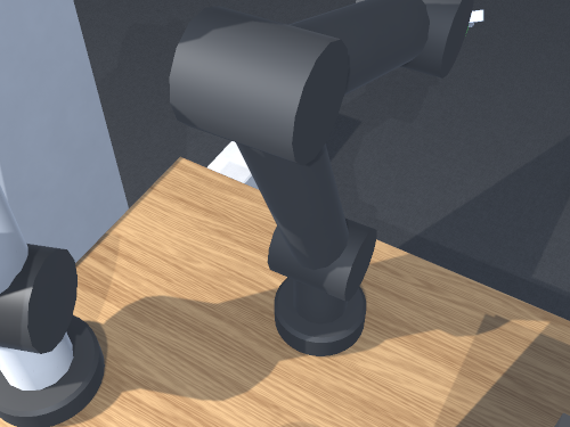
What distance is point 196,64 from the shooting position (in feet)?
1.32

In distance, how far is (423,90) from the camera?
2423 millimetres

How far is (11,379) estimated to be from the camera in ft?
2.22

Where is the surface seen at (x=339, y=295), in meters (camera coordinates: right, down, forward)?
(0.051, 0.078, 0.666)

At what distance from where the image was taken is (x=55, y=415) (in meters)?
0.68

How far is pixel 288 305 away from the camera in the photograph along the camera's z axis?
2.469ft

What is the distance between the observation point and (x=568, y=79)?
2450 millimetres

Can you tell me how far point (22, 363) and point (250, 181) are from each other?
1.21m

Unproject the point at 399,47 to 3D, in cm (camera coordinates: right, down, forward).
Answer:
(8.4, -12.2, 53.0)

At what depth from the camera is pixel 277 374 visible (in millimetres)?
736

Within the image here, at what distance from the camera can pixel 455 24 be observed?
580mm

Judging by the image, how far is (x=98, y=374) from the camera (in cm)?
71.5

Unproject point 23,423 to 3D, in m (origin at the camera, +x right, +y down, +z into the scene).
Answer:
(-0.260, 0.208, 0.682)
